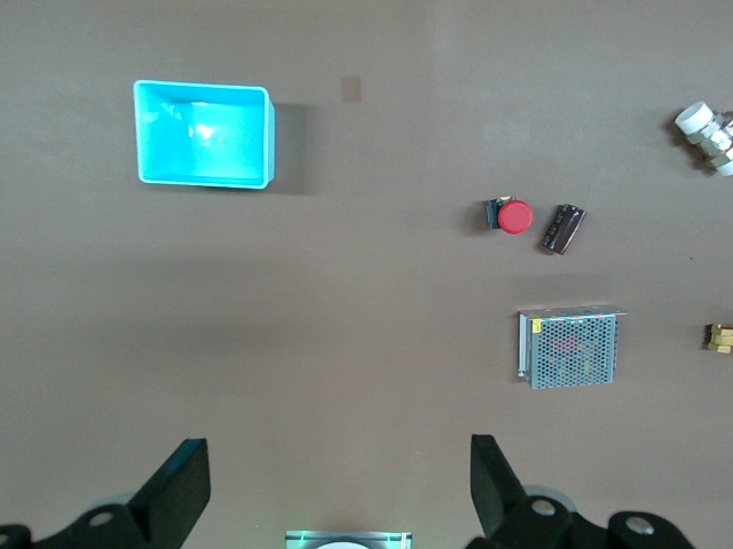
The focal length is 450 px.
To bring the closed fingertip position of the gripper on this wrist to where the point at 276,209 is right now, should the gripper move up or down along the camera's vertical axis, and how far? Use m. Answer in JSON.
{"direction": "up", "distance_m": 0.152}

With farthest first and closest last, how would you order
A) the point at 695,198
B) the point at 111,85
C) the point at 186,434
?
the point at 186,434, the point at 695,198, the point at 111,85

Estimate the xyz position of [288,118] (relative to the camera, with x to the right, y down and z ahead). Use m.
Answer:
(-0.101, -0.199, 0.547)

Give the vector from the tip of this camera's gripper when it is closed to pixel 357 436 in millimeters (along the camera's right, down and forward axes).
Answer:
(-7, 166, 479)

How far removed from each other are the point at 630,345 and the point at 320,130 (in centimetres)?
51.5

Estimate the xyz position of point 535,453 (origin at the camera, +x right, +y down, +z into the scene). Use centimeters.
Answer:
(24.5, 25.8, 65.3)

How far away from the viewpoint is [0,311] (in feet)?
1.950

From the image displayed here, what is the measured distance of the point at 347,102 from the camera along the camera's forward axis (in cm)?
54.4

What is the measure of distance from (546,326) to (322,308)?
0.969 ft

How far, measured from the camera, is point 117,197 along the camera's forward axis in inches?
22.20

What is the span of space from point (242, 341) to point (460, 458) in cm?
36.1

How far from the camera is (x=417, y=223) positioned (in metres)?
0.577

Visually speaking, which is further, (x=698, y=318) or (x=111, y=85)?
(x=698, y=318)

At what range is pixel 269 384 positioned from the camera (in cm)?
62.4

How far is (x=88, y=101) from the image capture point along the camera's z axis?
53.8cm

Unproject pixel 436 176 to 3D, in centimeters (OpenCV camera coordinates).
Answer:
(8.5, -13.1, 56.4)

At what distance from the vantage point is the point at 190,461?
0.136m

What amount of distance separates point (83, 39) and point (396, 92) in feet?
1.243

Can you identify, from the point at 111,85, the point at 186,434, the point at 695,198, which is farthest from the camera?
the point at 186,434

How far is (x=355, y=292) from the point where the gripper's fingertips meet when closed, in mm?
434

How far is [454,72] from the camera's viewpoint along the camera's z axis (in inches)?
21.15

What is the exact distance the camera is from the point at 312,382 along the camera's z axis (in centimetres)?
62.4

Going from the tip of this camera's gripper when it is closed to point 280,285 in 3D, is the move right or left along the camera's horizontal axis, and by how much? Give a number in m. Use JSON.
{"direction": "left", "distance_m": 0.110}

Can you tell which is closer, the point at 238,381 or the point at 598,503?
the point at 238,381

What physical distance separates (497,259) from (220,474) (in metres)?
0.507

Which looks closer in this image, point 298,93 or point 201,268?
point 298,93

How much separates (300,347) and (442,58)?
0.412 metres
